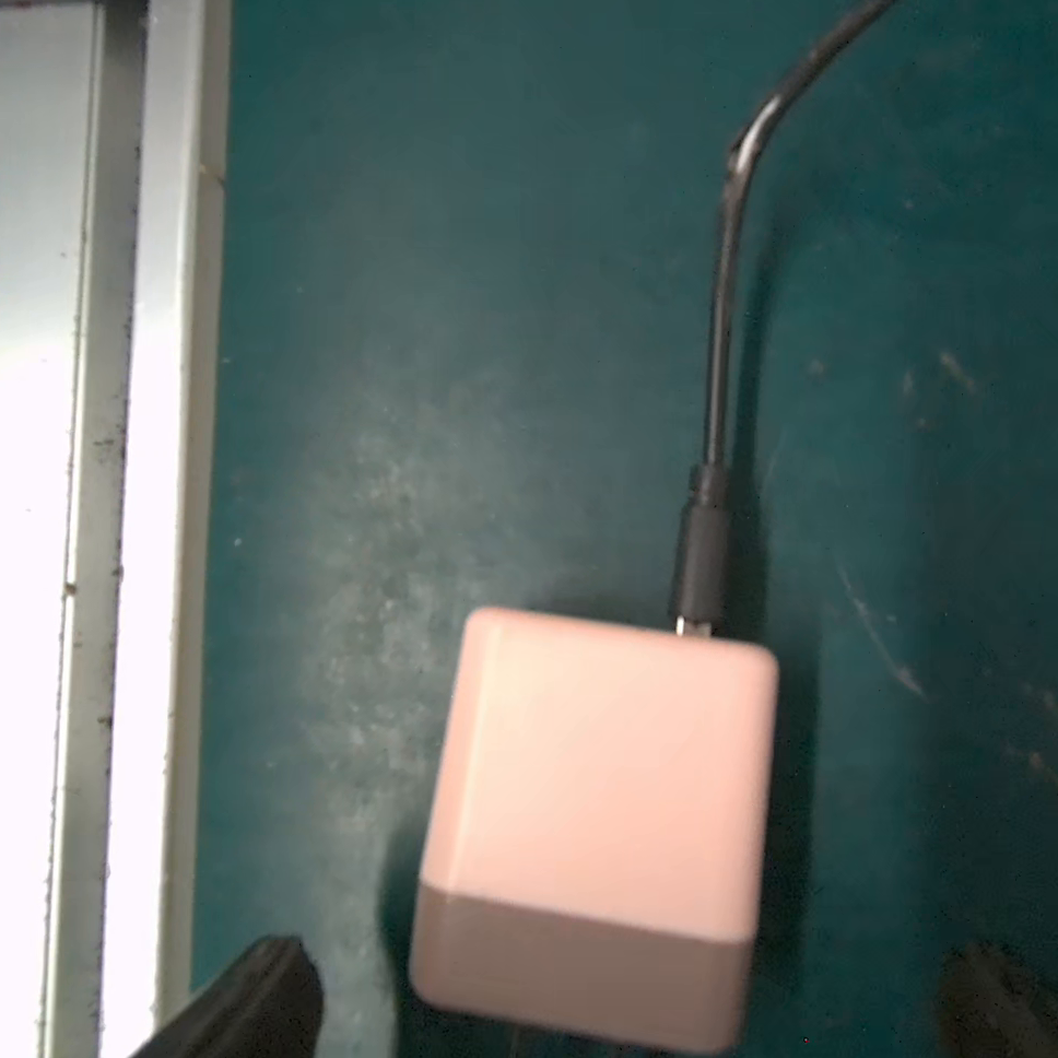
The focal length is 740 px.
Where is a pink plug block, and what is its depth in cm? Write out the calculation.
Location: (597, 821)
Edge pixels: (431, 808), (763, 855)
Size in pixels = √((763 - 431)² + (855 - 808)²) = 335 px
Real size ≈ 4.1 cm
Depth = focal length × real size / size in pixels = 740 × 4.1 / 335 = 9.1 cm
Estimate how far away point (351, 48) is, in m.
0.12
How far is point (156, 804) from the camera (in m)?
0.12
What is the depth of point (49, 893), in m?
0.12
